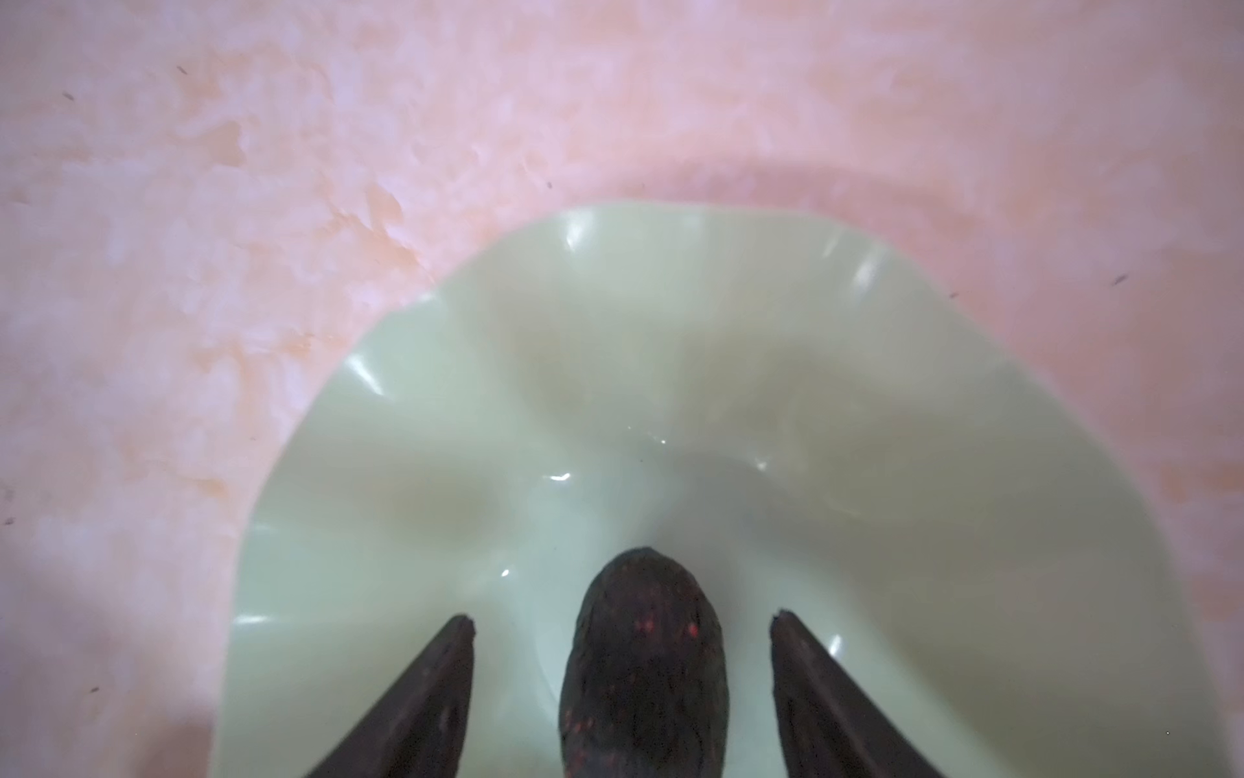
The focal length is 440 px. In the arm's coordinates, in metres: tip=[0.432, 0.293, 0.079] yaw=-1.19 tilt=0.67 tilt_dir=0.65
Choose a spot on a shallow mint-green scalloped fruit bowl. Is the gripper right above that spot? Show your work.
Shallow mint-green scalloped fruit bowl: at (710, 384)
Spot straight below the gripper: (624, 617)
Offset right in the picture ≈ 0.023 m
Offset up in the picture ≈ 0.058 m
Picture right, in the arm's axes = (cos(yaw), sin(yaw)) = (cos(-1.19), sin(-1.19)) = (0.372, -0.928)
Picture up, in the arm's axes = (-sin(yaw), cos(yaw)) = (0.928, 0.372)
Move = offset right × picture right + offset up × picture up = 0.023 × (0.372, -0.928) + 0.058 × (0.928, 0.372) = (0.062, 0.000) m
New position = tip + move = (0.432, 0.293) + (0.062, 0.000) = (0.494, 0.293) m
Distance to move = √(0.062² + 0.000²) = 0.062 m
Lined up (within 0.02 m)? 0.062 ≥ 0.02, so no
